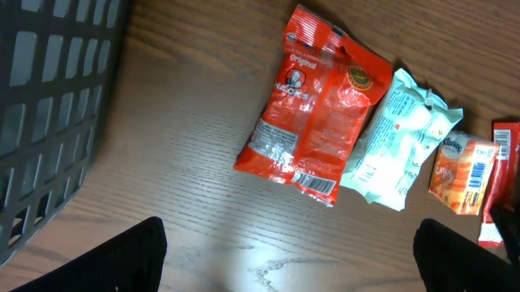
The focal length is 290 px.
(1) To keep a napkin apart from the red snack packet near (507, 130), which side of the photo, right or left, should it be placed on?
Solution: left
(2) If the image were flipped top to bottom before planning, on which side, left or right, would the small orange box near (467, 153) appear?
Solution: right
